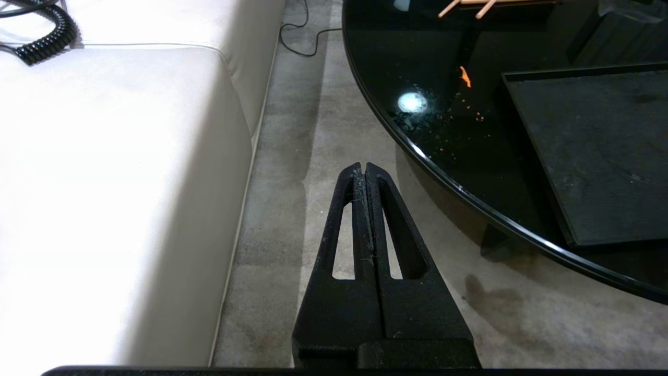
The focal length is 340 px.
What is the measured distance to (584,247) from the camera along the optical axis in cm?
34.5

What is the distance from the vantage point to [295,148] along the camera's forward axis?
987 mm

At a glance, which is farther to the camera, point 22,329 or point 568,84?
point 568,84

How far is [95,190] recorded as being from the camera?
430 mm

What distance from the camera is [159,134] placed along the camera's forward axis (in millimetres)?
475

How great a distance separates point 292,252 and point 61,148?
50.0 centimetres

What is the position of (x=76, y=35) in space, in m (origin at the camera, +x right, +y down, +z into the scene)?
(-0.452, -0.272, 0.591)

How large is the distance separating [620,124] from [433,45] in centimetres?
26.8

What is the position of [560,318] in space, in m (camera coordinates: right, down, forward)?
(0.490, 0.277, 0.728)

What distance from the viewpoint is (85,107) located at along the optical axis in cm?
50.3

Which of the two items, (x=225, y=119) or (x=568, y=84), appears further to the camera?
(x=225, y=119)

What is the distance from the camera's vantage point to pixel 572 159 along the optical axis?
0.40m

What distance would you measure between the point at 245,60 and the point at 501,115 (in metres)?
0.49

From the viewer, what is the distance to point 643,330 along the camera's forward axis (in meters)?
0.71

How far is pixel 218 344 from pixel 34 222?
44.3 centimetres

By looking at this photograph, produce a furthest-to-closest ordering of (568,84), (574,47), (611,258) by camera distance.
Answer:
1. (574,47)
2. (568,84)
3. (611,258)

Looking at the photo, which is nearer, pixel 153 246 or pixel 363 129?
pixel 153 246

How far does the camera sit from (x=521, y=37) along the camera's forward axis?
52.0 centimetres

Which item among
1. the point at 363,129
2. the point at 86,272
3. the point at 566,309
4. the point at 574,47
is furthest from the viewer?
the point at 363,129

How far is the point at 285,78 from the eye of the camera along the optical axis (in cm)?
112.9

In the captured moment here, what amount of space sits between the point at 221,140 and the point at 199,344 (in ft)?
1.09

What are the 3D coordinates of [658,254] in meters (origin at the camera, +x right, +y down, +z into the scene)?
(0.334, 0.065, 0.345)

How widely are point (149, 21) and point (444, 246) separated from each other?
2.531 ft
